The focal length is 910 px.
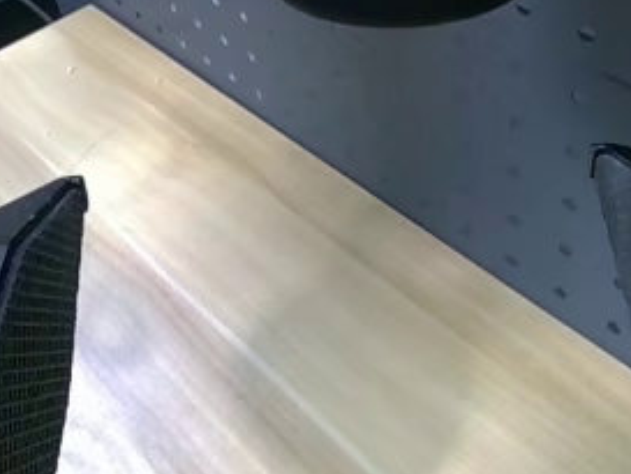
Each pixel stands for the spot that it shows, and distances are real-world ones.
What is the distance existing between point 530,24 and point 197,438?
190 mm

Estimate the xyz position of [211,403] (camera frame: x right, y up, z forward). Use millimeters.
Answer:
(-40, -63, 356)

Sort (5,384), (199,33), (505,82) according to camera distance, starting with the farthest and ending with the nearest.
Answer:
1. (199,33)
2. (505,82)
3. (5,384)

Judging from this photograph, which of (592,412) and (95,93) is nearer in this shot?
(592,412)

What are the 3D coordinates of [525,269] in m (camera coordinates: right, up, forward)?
(0.081, -0.012, 0.358)

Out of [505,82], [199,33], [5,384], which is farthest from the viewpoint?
[199,33]

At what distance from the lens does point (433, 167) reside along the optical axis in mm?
372

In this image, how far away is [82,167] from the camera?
45.9 centimetres

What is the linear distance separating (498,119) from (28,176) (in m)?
0.246

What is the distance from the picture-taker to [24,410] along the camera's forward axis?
10.5cm

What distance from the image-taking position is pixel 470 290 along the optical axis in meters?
0.385

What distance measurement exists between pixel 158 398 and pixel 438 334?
4.46 inches

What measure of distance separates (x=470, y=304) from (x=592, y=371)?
0.055 metres

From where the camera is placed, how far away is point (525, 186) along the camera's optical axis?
33.1 cm

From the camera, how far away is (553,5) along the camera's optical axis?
27.7cm

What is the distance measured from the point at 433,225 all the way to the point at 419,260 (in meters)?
0.016

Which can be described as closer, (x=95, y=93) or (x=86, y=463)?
(x=86, y=463)

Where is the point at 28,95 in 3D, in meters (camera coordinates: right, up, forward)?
(-0.163, 0.080, 0.508)

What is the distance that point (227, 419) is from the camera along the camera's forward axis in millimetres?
351

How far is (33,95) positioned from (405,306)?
0.840 feet

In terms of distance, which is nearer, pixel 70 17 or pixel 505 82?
pixel 505 82

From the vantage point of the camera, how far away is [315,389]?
0.359 m

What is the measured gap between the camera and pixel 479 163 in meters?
0.347
